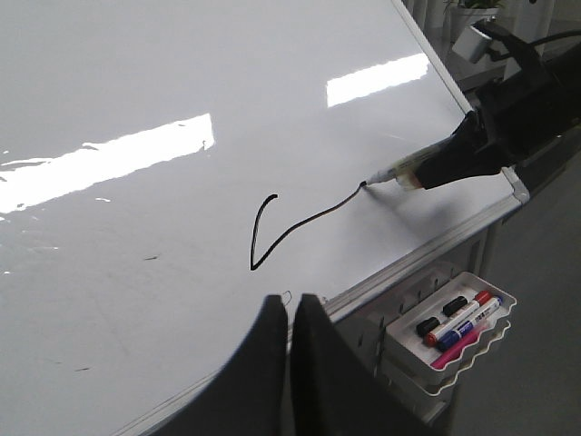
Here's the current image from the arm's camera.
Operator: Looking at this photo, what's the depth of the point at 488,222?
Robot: ~547 mm
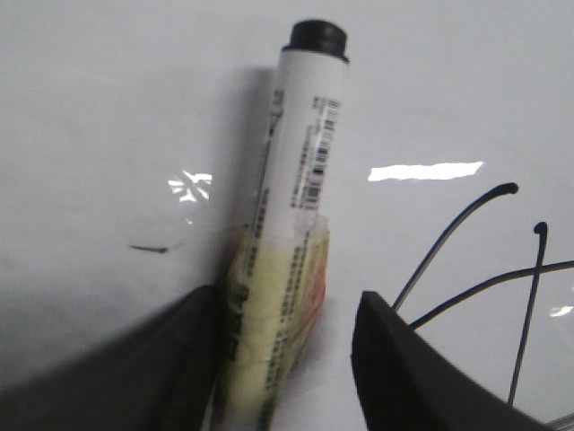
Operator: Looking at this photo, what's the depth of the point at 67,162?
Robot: ~101 mm
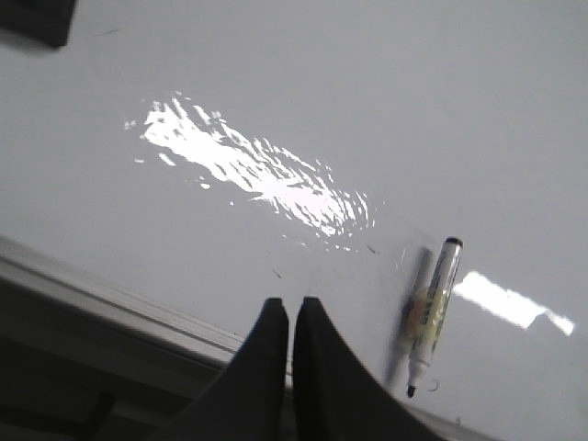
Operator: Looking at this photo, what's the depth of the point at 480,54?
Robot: ~485 mm
